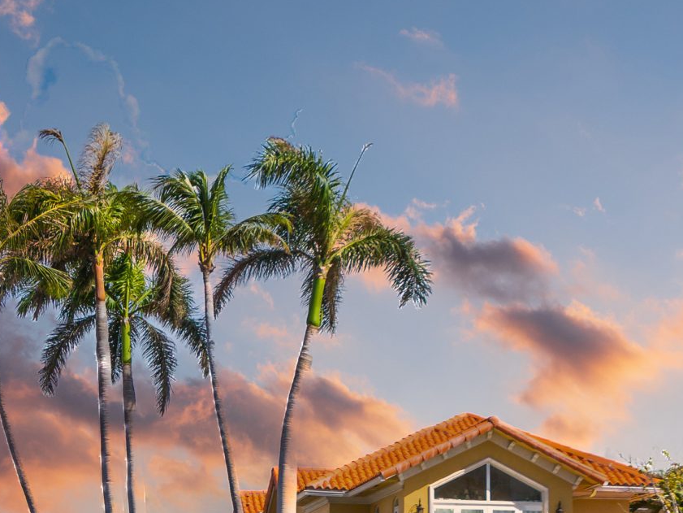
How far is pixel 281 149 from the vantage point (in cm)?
5084

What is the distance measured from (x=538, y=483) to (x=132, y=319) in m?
15.6

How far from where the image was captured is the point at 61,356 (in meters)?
55.0

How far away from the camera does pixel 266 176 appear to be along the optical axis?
50.7 metres

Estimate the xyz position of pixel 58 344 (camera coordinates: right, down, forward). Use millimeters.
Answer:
(-10179, 3128, 55060)

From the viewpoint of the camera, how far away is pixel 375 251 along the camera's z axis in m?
51.2

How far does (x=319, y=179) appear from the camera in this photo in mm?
50375

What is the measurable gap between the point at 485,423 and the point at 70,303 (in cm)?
1543

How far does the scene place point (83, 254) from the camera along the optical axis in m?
52.5

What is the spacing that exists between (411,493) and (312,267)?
26.7 feet

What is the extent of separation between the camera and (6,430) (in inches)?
2068

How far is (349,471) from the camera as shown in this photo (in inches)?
2069

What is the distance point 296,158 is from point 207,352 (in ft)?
24.8

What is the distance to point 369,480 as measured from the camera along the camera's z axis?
161ft

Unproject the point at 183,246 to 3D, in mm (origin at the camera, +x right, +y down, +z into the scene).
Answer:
(-5287, -337, 51579)

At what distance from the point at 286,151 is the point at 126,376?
9654 millimetres

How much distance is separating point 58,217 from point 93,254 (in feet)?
5.62

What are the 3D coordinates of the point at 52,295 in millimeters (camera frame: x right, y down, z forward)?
(-10065, 1324, 53306)
